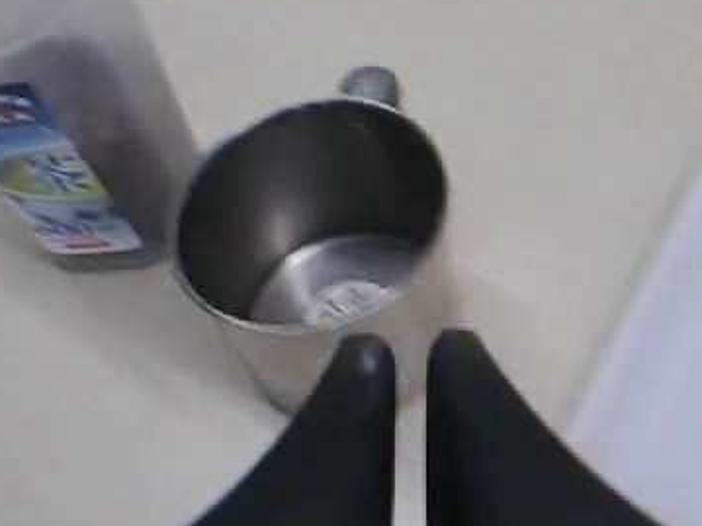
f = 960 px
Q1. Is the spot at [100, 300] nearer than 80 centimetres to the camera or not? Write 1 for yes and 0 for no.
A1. 1

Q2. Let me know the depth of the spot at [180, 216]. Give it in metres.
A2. 0.298 metres, roughly.

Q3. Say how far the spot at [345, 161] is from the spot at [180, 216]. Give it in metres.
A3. About 0.064 metres.

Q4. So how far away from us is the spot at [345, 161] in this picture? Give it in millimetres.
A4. About 331 millimetres from the camera.

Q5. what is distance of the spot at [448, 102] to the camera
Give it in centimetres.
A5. Maybe 40.7 centimetres.

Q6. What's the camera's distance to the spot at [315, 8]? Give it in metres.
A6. I'd say 0.447 metres.

